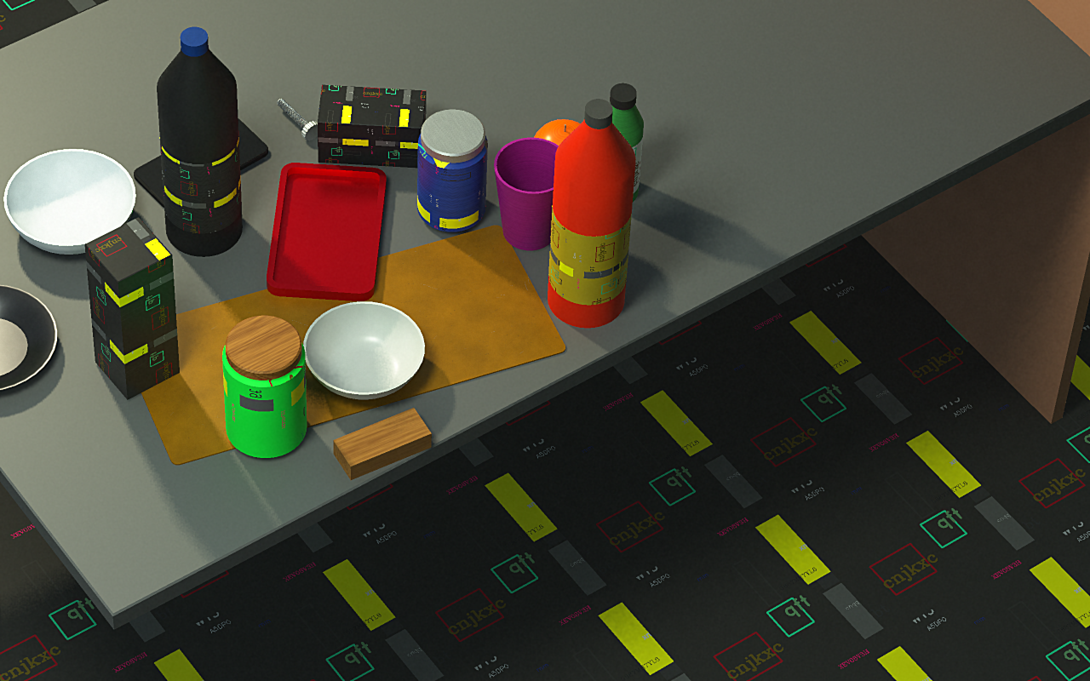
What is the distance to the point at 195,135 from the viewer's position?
404.0 cm

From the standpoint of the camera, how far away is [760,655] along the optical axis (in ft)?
15.245

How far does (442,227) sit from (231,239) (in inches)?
9.53

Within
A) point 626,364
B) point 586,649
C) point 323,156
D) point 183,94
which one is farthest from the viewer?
point 626,364

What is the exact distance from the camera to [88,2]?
210.92 inches

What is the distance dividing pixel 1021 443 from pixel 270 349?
134.8 cm

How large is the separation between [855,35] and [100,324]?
1036 mm

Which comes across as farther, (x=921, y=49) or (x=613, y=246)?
(x=921, y=49)

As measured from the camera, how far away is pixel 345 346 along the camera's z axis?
4105 mm

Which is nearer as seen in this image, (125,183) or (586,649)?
(125,183)

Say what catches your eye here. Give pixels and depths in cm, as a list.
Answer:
- jar (452, 170): 414.1 cm
- bowl (69, 199): 423.6 cm

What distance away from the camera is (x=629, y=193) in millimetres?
4007

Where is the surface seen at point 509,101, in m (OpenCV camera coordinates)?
(-0.042, -0.284, 4.369)

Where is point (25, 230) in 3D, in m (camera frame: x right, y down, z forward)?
(-0.592, -0.126, 4.186)

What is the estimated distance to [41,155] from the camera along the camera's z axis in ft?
13.844

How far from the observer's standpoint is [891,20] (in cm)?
448.0

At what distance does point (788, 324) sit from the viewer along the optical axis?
5005mm

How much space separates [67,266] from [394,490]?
0.763 metres
